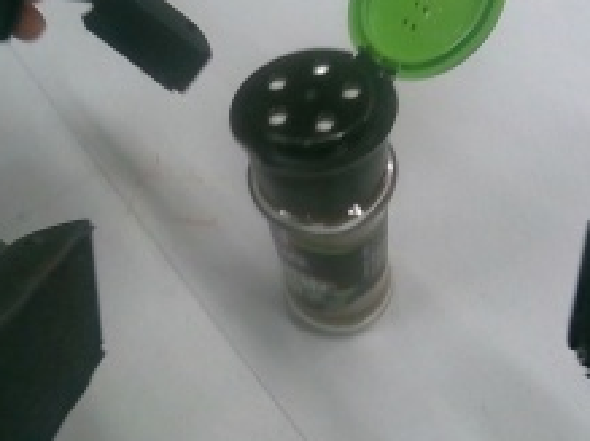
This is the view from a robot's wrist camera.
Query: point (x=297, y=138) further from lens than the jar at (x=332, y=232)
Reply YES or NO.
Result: NO
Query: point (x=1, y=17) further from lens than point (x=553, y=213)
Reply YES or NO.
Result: NO
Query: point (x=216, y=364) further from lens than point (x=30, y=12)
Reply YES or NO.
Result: YES
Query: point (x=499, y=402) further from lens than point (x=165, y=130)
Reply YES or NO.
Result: NO
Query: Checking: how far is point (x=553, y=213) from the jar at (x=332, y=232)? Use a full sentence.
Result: The distance from point (x=553, y=213) to the jar at (x=332, y=232) is 122 mm.
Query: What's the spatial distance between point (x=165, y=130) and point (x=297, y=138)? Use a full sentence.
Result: From point (x=165, y=130) to point (x=297, y=138) it is 166 mm.
